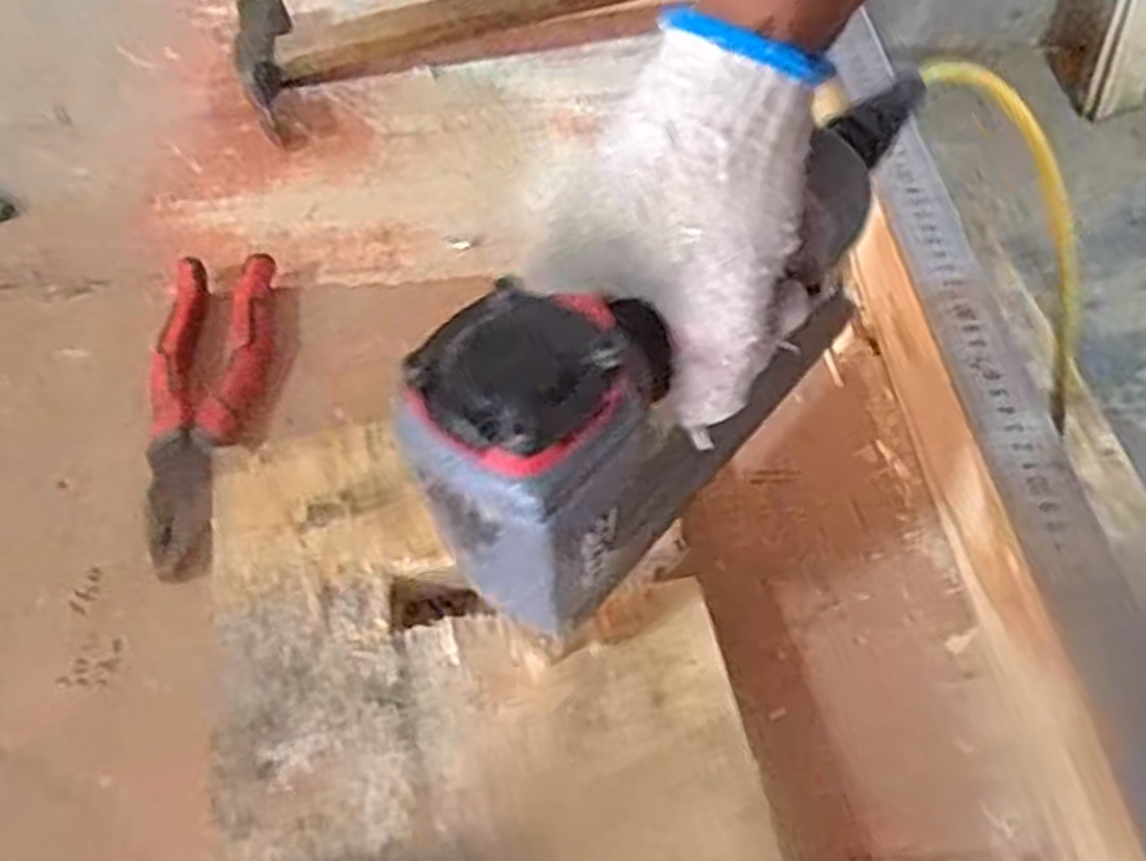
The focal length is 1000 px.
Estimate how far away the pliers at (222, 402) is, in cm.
50.0
